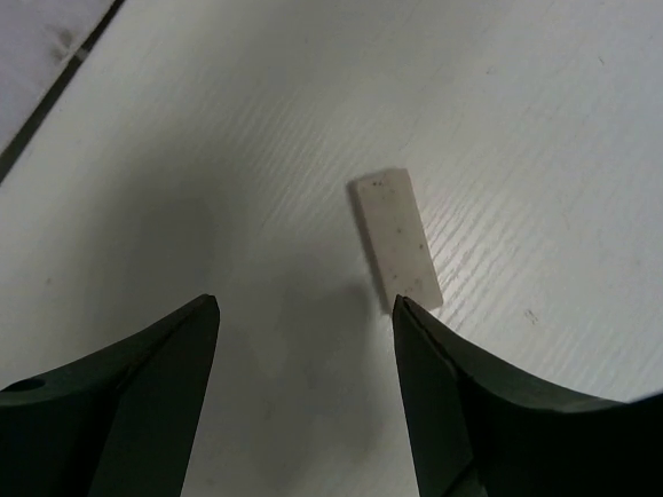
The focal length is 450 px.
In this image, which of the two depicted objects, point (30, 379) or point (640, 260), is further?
point (640, 260)

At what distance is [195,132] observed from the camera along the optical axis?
6.77 inches

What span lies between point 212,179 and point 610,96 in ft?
0.52

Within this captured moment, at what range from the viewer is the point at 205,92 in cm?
17.2

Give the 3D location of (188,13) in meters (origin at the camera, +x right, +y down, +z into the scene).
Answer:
(-0.055, -0.090, 0.171)

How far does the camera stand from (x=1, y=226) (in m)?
0.17

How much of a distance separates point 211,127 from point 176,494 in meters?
0.12

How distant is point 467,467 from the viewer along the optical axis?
7.6 centimetres

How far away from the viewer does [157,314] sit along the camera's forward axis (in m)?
0.17

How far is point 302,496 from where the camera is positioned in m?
0.18

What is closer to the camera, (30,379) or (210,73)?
(30,379)

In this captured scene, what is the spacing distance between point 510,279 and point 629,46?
0.10 meters

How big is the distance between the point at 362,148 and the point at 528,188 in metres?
0.07

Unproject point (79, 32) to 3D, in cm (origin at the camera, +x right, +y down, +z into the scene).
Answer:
(-9.5, -8.2, 16.8)

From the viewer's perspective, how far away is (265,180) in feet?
0.57

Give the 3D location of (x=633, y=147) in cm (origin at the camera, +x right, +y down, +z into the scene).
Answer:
(12.0, -4.0, 17.8)

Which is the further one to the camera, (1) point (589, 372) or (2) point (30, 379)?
(1) point (589, 372)

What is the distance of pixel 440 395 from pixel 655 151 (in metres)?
0.15

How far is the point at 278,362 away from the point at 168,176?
8.4cm

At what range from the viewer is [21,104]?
0.17m

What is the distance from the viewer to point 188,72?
172mm
